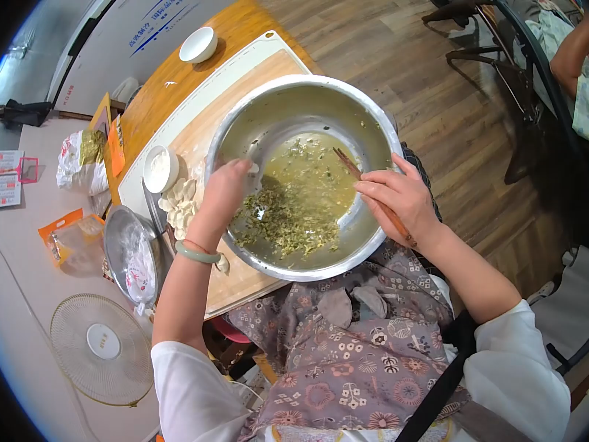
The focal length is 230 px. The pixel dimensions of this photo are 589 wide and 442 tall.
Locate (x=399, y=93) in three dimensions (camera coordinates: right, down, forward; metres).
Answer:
(0.477, -0.589, 0.845)

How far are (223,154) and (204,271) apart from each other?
226 mm

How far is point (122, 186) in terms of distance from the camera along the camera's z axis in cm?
68.9

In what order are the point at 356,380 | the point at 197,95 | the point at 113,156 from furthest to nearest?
the point at 113,156 > the point at 197,95 > the point at 356,380

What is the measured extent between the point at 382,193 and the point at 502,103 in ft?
3.961

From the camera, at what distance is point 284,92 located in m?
0.355

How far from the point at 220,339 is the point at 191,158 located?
763 millimetres

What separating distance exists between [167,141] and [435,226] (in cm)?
73.0

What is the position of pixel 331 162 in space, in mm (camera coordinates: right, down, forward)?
(74, -118, 442)

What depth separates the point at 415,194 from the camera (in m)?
0.238

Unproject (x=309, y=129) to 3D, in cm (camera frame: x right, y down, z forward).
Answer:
(3.0, -18.9, 44.2)

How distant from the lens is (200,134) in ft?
1.737

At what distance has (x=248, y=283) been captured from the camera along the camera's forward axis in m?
0.539

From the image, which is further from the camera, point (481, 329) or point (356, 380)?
point (481, 329)

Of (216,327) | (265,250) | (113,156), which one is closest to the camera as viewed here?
(265,250)

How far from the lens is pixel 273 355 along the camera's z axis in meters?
0.488

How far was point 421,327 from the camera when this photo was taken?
22.7 cm

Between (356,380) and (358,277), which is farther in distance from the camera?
(358,277)

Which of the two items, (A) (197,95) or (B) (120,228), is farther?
(B) (120,228)

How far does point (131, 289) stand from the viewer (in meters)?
0.537

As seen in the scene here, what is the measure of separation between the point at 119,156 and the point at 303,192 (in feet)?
2.582

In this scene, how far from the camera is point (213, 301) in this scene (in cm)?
57.9

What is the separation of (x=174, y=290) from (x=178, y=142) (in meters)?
0.453
